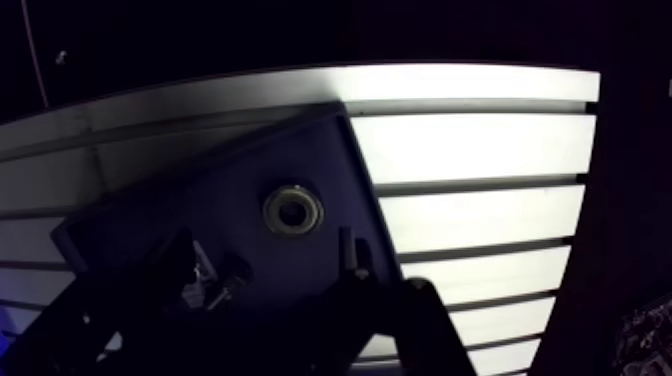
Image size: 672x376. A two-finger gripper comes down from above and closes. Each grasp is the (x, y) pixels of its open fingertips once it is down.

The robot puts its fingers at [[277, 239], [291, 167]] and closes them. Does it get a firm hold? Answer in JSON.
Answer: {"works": true}

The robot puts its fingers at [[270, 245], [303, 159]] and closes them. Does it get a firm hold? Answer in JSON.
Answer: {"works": true}

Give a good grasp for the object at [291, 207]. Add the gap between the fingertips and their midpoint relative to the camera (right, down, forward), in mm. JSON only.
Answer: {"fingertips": [[248, 197], [341, 214]], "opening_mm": 55, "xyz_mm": [-22, 5, 221]}

